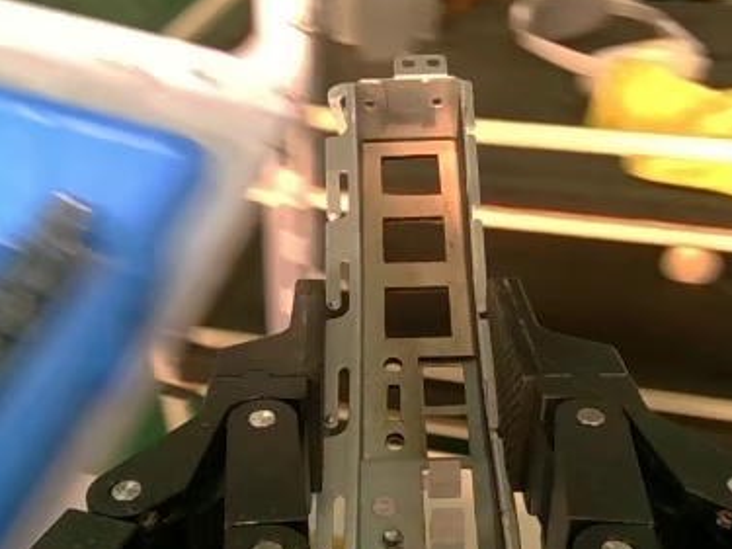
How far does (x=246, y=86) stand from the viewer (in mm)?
526

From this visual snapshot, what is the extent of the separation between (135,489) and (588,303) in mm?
1524

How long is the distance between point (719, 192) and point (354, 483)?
1.100m

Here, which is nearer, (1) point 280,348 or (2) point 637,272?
(1) point 280,348

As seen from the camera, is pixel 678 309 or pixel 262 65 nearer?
pixel 262 65

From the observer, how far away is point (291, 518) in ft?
0.323

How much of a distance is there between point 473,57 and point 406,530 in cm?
137.1

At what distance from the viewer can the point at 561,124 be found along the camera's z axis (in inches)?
50.17

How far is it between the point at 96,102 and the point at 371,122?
35.7 cm

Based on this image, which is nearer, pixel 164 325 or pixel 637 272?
pixel 164 325

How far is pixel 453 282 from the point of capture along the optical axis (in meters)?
0.163

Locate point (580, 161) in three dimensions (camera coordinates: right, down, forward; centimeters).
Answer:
(28.9, -15.2, 115.3)

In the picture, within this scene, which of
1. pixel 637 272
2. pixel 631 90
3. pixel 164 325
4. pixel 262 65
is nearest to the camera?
pixel 164 325

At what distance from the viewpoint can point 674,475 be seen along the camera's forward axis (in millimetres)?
109

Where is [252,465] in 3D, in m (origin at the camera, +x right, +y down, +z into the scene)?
(-0.015, 0.025, 0.109)

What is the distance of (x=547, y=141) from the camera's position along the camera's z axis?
114.2 centimetres

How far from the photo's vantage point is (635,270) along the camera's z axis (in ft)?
5.466

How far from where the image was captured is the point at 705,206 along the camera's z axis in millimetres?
1119

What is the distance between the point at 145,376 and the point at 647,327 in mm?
1348

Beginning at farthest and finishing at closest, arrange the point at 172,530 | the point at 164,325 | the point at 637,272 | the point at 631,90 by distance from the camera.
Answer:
1. the point at 637,272
2. the point at 631,90
3. the point at 164,325
4. the point at 172,530

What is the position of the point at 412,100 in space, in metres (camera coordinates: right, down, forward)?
(0.010, -0.038, 0.189)

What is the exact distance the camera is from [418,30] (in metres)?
1.427

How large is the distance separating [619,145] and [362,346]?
1.047m
